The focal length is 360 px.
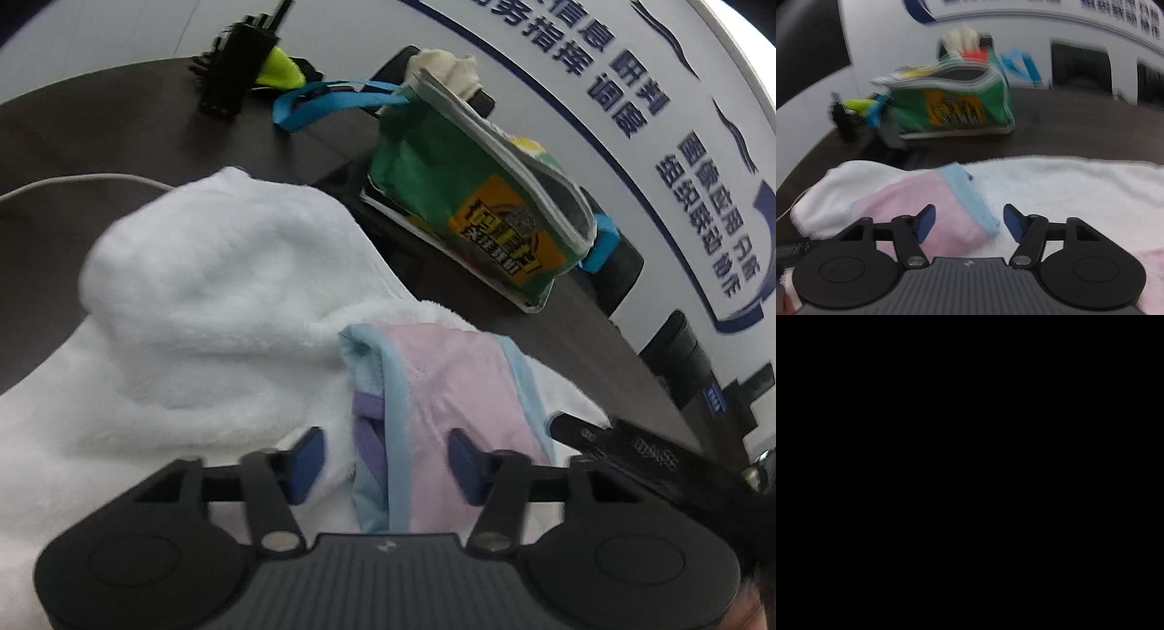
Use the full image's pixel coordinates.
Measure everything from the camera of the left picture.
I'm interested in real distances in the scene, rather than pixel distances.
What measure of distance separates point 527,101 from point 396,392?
2.267 m

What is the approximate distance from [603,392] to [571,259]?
0.210 m

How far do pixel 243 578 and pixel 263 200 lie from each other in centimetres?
16.1

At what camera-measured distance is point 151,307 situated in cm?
10.7

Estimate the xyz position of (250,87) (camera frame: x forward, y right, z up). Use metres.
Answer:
(0.304, -0.156, 0.299)

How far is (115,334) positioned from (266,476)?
0.077m

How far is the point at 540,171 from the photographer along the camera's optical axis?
0.314 metres

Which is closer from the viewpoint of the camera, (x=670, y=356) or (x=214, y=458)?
(x=214, y=458)

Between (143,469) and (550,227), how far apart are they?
39.0cm

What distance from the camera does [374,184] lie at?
0.372m

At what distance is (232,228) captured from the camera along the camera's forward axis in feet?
0.446

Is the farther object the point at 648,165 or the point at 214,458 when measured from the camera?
the point at 648,165

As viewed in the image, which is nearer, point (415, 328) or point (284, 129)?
point (415, 328)

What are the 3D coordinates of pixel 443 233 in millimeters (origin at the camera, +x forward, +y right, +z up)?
(381, 62, 129)

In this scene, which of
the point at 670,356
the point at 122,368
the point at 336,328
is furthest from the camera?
the point at 670,356

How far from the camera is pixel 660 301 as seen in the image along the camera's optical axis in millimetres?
2184

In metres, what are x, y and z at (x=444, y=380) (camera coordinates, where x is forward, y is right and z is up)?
(0.195, 0.031, -0.016)

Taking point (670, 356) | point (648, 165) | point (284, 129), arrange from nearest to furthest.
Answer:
point (284, 129), point (670, 356), point (648, 165)

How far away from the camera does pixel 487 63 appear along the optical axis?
5.064 ft

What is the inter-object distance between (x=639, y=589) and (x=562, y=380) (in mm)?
345

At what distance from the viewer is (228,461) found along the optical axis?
4.98 inches

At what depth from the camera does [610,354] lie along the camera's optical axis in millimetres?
561

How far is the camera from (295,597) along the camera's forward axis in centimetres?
4.5
